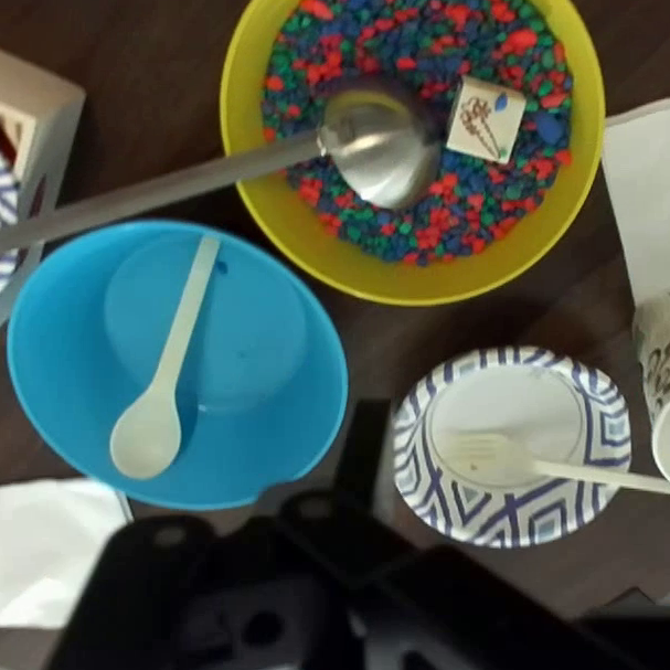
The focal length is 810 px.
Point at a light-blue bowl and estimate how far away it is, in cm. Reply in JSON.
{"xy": [263, 383], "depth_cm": 50.1}
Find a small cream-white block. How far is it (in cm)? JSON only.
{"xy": [489, 107], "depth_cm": 36.9}
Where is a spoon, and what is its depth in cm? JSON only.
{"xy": [146, 438], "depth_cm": 47.4}
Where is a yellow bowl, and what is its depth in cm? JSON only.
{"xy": [395, 284], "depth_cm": 41.9}
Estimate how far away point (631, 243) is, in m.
0.471
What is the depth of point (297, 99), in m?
0.389
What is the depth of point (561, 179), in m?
0.403
